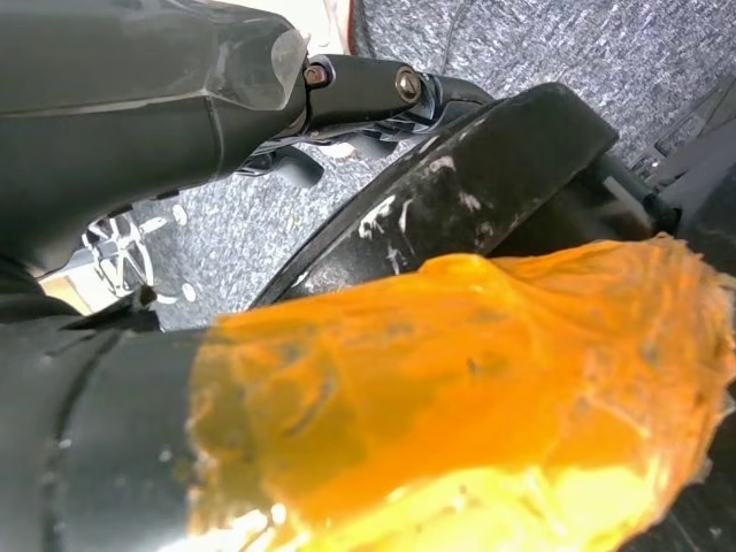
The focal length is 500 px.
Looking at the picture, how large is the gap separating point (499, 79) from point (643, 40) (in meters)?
0.18

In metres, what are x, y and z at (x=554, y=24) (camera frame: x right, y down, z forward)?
(0.231, -0.310, 0.606)

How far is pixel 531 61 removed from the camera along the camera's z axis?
640 mm

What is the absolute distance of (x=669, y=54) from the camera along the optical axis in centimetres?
54.4

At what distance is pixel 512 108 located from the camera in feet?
0.28

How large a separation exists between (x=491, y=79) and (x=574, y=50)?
0.11 metres

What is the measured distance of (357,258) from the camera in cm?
7.7

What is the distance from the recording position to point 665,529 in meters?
0.06

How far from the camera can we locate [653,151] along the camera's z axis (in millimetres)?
588

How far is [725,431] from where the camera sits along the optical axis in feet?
0.21

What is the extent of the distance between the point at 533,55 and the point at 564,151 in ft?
2.09

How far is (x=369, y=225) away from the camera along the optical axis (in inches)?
3.00

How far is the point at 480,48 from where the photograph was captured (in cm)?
67.5

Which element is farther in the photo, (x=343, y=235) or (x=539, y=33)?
(x=539, y=33)

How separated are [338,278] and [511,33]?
0.68 meters

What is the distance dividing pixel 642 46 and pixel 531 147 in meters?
0.60

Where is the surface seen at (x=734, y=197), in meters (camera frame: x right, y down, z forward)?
(0.063, -0.014, 0.084)

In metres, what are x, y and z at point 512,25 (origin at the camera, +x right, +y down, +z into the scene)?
(0.187, -0.324, 0.637)

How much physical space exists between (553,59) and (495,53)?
8.1cm
